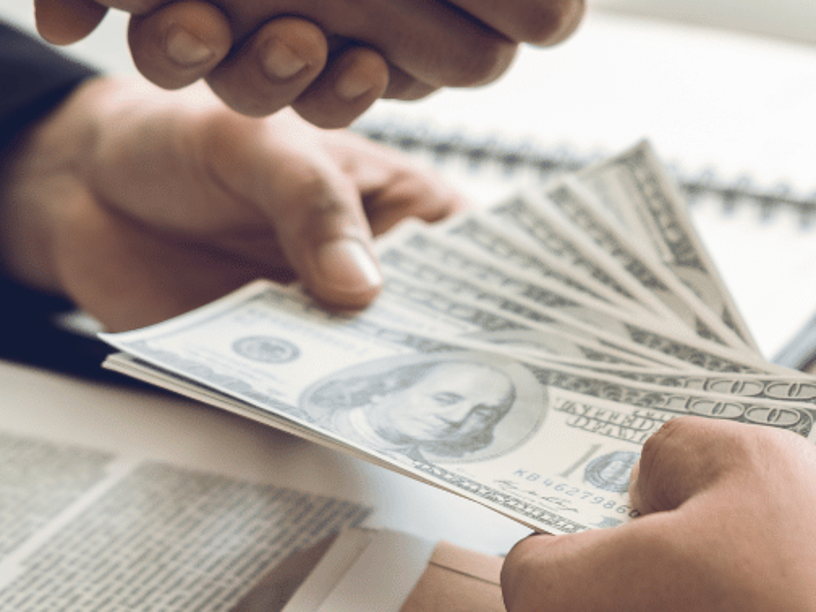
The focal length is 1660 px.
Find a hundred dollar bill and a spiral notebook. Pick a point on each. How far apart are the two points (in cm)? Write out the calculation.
Hundred dollar bill: at (434, 403), depth ≈ 33.4 cm
Spiral notebook: at (743, 153), depth ≈ 49.7 cm
Difference across the image ≈ 11.5 cm
Depth difference = 49.7 − 33.4 = 16.3 cm
Distance = √(difference across the image² + depth difference²) = √(11.5² + 16.3²) = 19.9 cm
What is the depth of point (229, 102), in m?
0.41
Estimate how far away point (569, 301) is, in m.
0.37
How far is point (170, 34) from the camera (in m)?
0.39
